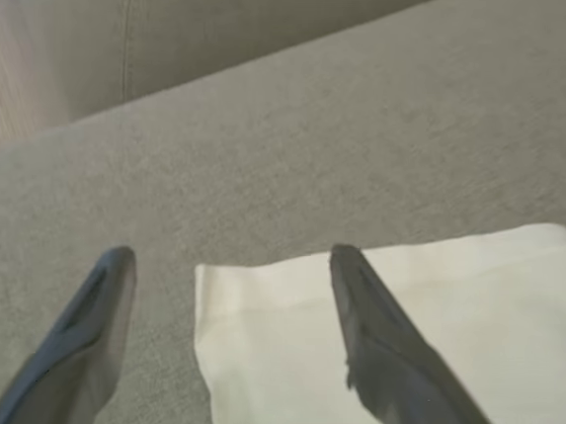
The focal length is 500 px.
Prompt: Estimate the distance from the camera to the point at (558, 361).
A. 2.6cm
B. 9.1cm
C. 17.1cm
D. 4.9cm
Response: C

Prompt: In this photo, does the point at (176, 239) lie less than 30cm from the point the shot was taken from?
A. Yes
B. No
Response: A

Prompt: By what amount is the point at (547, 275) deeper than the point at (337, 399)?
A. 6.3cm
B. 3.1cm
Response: B

